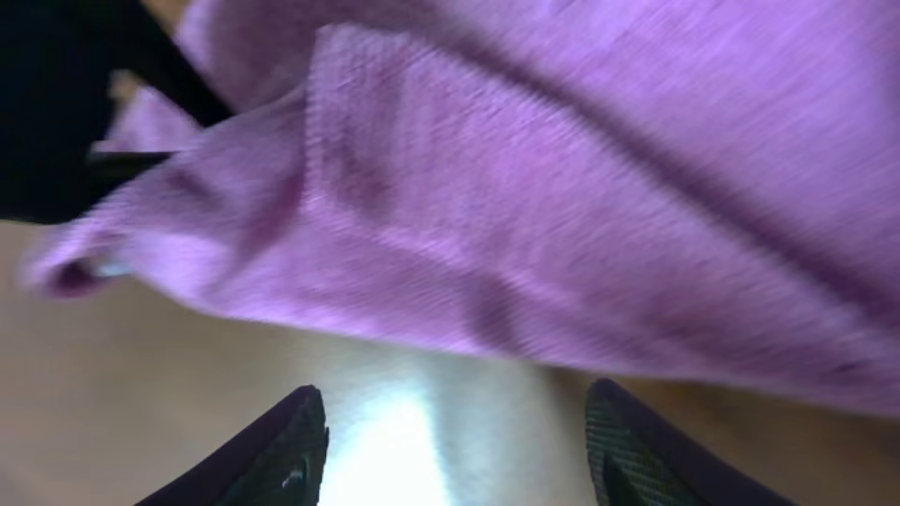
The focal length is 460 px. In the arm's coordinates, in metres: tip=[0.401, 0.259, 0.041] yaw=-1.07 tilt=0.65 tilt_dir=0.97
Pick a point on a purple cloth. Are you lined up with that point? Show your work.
Purple cloth: at (557, 182)
Spot straight below the gripper: (498, 385)
Gap right in the image ~ 0.020 m
Gap up in the image ~ 0.061 m
Image right, in the arm's axes = (cos(yaw), sin(yaw)) = (cos(-1.07), sin(-1.07)) = (0.480, -0.877)
Image up, in the arm's axes = (-sin(yaw), cos(yaw)) = (0.877, 0.480)
Move = gap right * image right + gap up * image up = 0.020 * (0.480, -0.877) + 0.061 * (0.877, 0.480) = (0.063, 0.012) m
Target = tip + move = (0.401, 0.259) + (0.063, 0.012) = (0.464, 0.271) m
Distance to move = sqrt(0.063**2 + 0.012**2) = 0.064 m
Lined up (within 0.02 m)? 0.064 >= 0.02, so no
